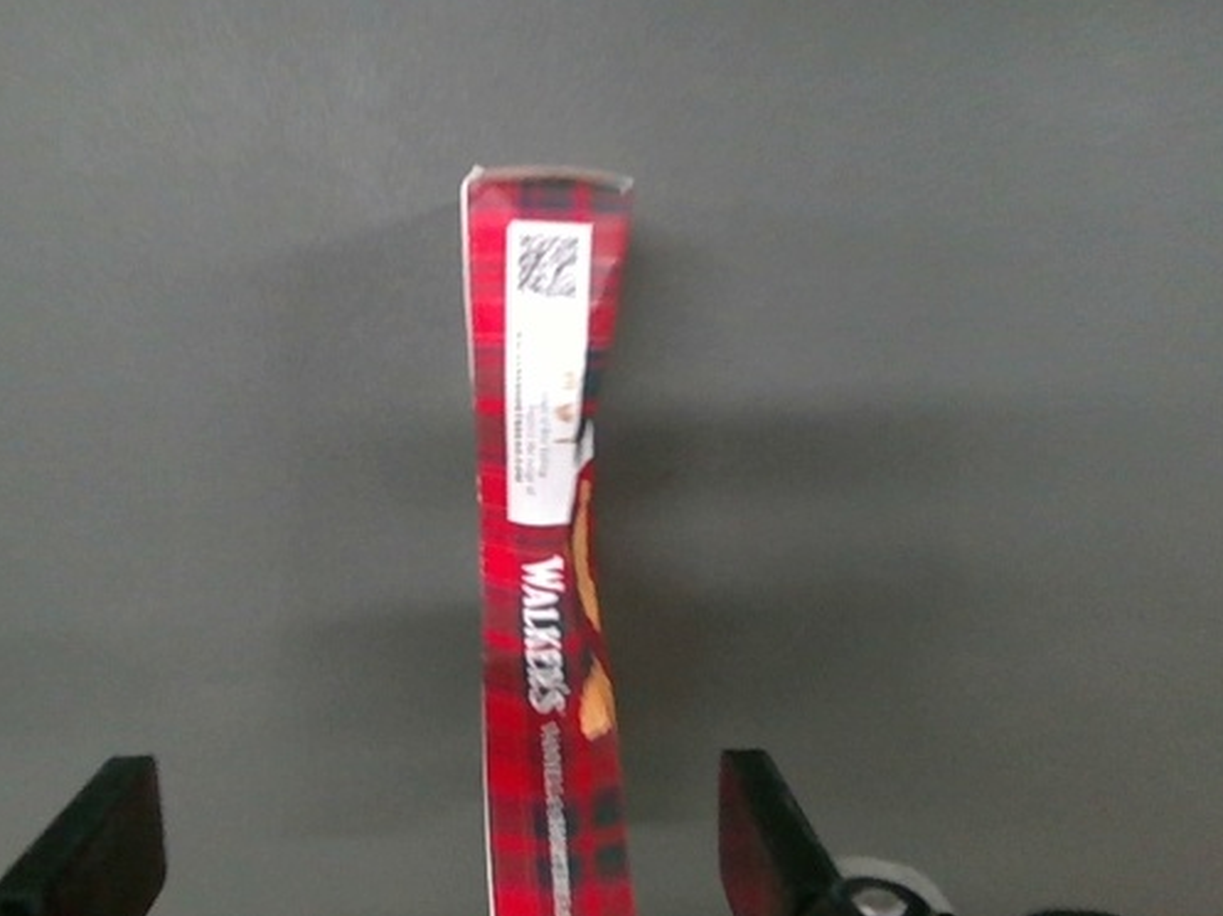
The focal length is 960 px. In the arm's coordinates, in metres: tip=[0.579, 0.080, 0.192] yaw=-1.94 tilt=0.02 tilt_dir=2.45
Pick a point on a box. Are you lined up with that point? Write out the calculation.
Box: at (552, 592)
Spot straight below the gripper: (470, 503)
Offset right in the picture ≈ 0.025 m
Offset up in the picture ≈ -0.001 m
Picture right, in the arm's axes = (cos(yaw), sin(yaw)) = (cos(-1.94), sin(-1.94)) = (-0.361, -0.933)
Picture up, in the arm's axes = (-sin(yaw), cos(yaw)) = (0.933, -0.361)
Move = offset right × picture right + offset up × picture up = 0.025 × (-0.361, -0.933) + (-0.001) × (0.933, -0.361) = (-0.010, -0.023) m
New position = tip + move = (0.579, 0.080) + (-0.010, -0.023) = (0.569, 0.057) m
Length of the move = √((-0.010)² + (-0.023)²) = 0.025 m
Lined up (within 0.02 m)? 0.025 ≥ 0.02, so no
